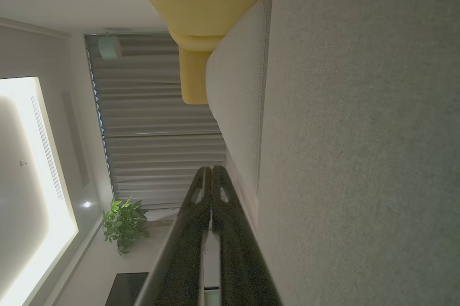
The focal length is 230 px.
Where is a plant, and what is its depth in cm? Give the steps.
Pixel: (124, 223)
Edge pixels: (123, 201), (127, 253)
Size in pixels = √((127 - 123)² + (253 - 201)²) = 52 px
Actual size ≈ 76.0 cm
Depth = focal length × actual size / size in pixels = 230 × 76.0 / 52 = 336.2 cm
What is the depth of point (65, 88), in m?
3.227
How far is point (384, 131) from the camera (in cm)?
14.0
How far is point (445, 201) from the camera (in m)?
0.108
